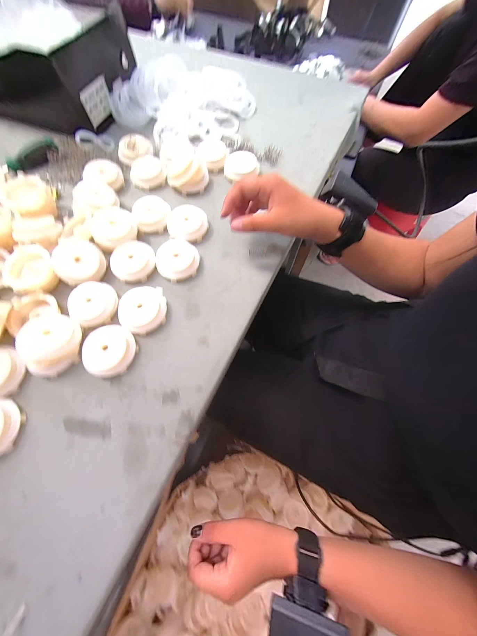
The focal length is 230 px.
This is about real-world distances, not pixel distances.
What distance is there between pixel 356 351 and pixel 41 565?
412 millimetres

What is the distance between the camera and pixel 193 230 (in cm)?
33.6

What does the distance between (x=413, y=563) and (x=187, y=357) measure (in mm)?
334

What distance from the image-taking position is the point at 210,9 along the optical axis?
100.4cm

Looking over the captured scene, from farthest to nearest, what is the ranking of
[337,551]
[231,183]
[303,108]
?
[303,108]
[231,183]
[337,551]

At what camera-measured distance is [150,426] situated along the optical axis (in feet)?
0.820

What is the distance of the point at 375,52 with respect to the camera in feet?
2.883

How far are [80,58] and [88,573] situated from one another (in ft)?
2.203

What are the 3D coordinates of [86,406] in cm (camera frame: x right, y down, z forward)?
(-16.9, 9.9, 25.5)

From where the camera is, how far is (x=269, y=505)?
1.786ft

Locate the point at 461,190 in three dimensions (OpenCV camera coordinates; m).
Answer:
(0.731, -0.418, 0.752)

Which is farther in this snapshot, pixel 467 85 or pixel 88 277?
pixel 467 85

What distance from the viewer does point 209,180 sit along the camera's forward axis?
0.395m

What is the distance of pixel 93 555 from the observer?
21.0cm

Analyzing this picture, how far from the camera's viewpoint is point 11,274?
0.934 feet

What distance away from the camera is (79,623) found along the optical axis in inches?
7.58

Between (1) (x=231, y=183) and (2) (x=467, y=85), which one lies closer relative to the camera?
(1) (x=231, y=183)

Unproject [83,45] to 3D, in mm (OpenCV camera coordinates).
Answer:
(-245, -431, 362)

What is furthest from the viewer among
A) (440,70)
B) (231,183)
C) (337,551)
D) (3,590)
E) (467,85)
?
(440,70)

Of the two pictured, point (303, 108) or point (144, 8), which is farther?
point (144, 8)

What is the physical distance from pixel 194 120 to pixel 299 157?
0.203m

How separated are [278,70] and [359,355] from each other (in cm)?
63.3

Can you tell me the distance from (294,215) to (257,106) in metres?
0.359
